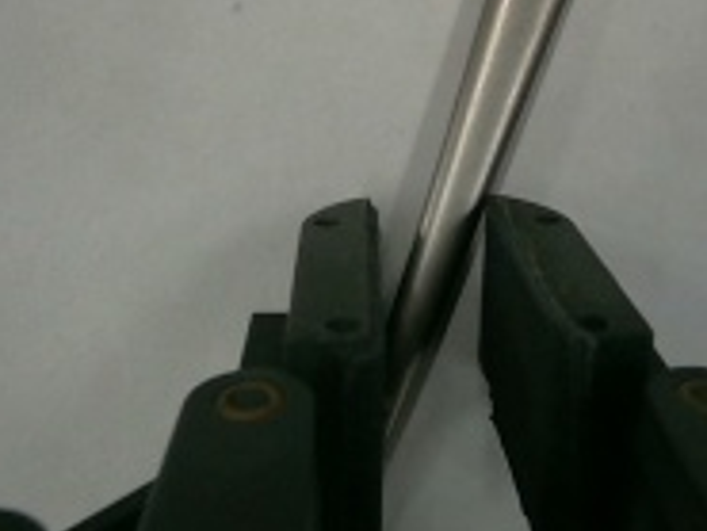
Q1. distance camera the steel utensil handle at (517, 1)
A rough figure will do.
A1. about 11 centimeters

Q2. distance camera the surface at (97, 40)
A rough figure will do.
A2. about 11 centimeters

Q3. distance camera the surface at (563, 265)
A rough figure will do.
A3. about 8 centimeters

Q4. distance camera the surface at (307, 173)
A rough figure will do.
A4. about 11 centimeters

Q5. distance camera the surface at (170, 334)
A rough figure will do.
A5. about 11 centimeters

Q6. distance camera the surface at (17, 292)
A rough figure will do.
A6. about 11 centimeters

